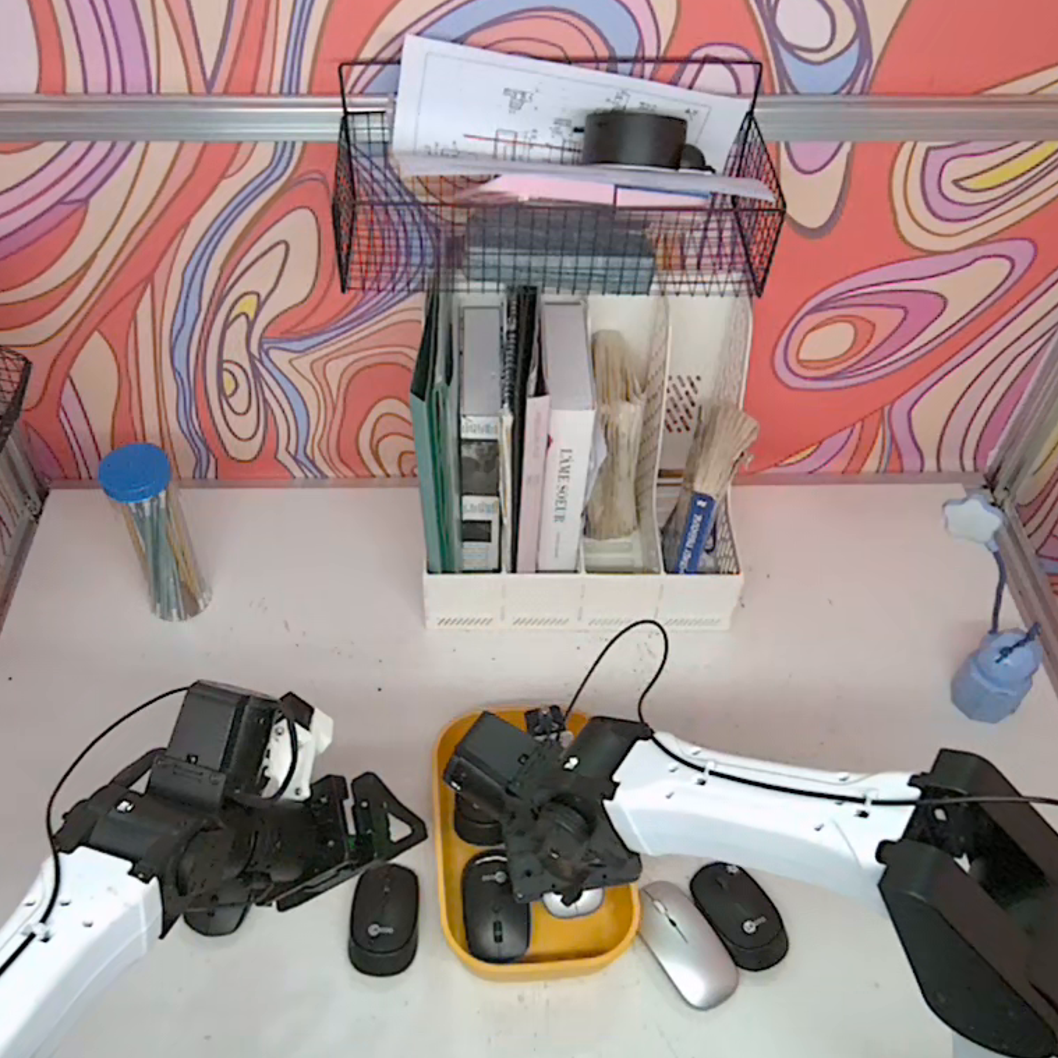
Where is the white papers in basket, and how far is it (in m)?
(455, 103), 0.868 m
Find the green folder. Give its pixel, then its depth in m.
(437, 409), 0.885 m
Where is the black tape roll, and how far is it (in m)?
(612, 138), 0.842 m
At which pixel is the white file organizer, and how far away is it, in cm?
(583, 459), 96.4 cm
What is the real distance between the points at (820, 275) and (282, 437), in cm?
62.6
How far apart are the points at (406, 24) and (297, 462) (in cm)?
52.3
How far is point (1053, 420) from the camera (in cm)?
117.5
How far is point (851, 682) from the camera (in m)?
1.06
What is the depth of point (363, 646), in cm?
108.9
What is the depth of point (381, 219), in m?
1.02
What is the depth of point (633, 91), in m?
0.88
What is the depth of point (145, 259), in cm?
103.8
